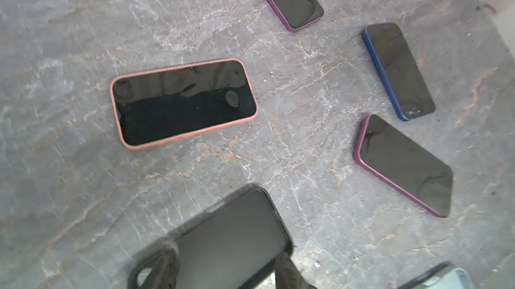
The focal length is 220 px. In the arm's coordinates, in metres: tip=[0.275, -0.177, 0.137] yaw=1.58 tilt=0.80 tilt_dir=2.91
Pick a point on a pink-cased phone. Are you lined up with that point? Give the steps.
Pink-cased phone: at (182, 136)
Going straight down, the gripper lands at: (190, 234)
Offset right in the picture: about -0.013 m
Offset up in the picture: about 0.088 m
Picture right, in the arm's axes = (cos(yaw), sin(yaw)) = (cos(1.58), sin(1.58)) = (-0.009, 1.000)
Picture up, in the arm's axes = (-sin(yaw), cos(yaw)) = (-1.000, -0.009)
Move = offset right * picture right + offset up * picture up = -0.013 * (-0.009, 1.000) + 0.088 * (-1.000, -0.009) = (-0.088, -0.014) m
Target = tip + move = (0.275, -0.177) + (-0.088, -0.014) = (0.187, -0.191) m
Length of the move = sqrt((-0.088)^2 + (-0.014)^2) = 0.089 m
Lined up (within 0.02 m)? 0.089 >= 0.02, so no
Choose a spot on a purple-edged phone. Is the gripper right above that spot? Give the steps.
Purple-edged phone: at (388, 154)
Going straight down, the gripper lands at: (190, 234)
Offset right in the picture: about 0.247 m
Offset up in the picture: about 0.084 m
Picture right, in the arm's axes = (cos(yaw), sin(yaw)) = (cos(1.58), sin(1.58)) = (-0.009, 1.000)
Picture up, in the arm's axes = (-sin(yaw), cos(yaw)) = (-1.000, -0.009)
Move = offset right * picture right + offset up * picture up = 0.247 * (-0.009, 1.000) + 0.084 * (-1.000, -0.009) = (-0.086, 0.246) m
Target = tip + move = (0.275, -0.177) + (-0.086, 0.246) = (0.189, 0.069) m
Length of the move = sqrt((-0.086)^2 + 0.246^2) = 0.261 m
Lined up (within 0.02 m)? 0.261 >= 0.02, so no
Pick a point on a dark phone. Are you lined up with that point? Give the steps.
Dark phone: at (395, 63)
Going straight down, the gripper lands at: (190, 234)
Offset right in the picture: about 0.295 m
Offset up in the picture: about 0.217 m
Picture right, in the arm's axes = (cos(yaw), sin(yaw)) = (cos(1.58), sin(1.58)) = (-0.009, 1.000)
Picture up, in the arm's axes = (-sin(yaw), cos(yaw)) = (-1.000, -0.009)
Move = offset right * picture right + offset up * picture up = 0.295 * (-0.009, 1.000) + 0.217 * (-1.000, -0.009) = (-0.220, 0.293) m
Target = tip + move = (0.275, -0.177) + (-0.220, 0.293) = (0.055, 0.116) m
Length of the move = sqrt((-0.220)^2 + 0.293^2) = 0.366 m
Lined up (within 0.02 m)? 0.366 >= 0.02, so no
